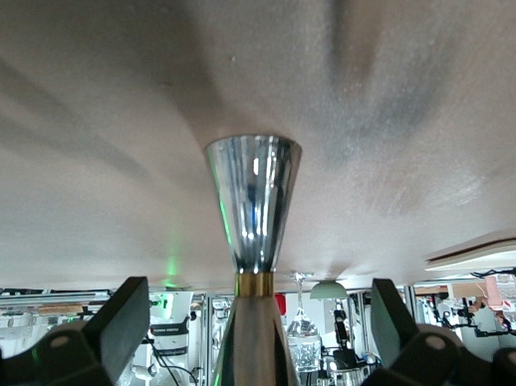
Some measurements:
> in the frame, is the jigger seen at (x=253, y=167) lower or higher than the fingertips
higher
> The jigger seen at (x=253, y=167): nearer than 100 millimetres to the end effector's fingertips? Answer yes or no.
yes
